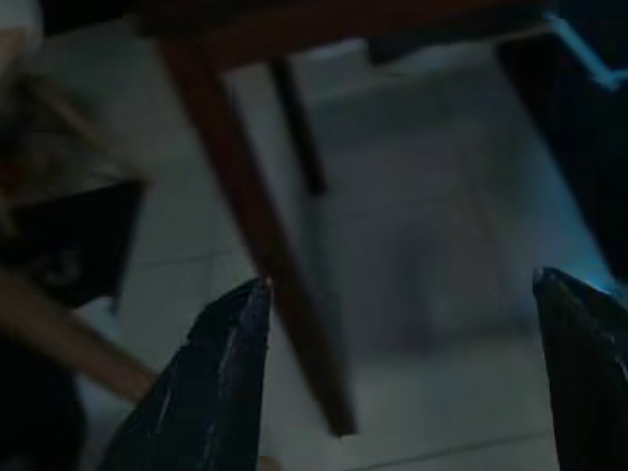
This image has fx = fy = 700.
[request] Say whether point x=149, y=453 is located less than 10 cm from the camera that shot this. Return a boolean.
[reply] True
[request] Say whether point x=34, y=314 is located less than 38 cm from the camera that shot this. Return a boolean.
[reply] False
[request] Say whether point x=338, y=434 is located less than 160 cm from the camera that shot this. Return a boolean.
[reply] True
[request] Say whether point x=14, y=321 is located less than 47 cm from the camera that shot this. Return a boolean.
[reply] False
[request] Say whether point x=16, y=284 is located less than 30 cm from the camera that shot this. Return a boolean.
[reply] False
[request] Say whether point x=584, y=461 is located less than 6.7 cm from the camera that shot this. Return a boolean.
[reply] False
